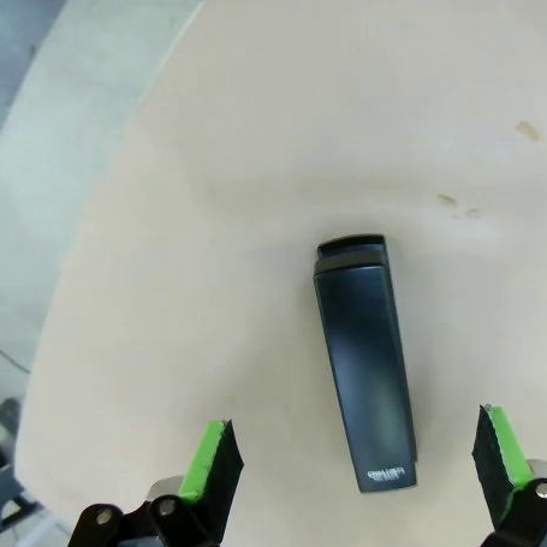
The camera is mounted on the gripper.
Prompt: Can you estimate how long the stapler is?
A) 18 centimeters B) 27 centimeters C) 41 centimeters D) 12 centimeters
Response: D

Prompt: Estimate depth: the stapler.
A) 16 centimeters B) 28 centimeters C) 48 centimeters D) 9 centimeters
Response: A

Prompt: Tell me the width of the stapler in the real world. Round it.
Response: 3 centimeters.

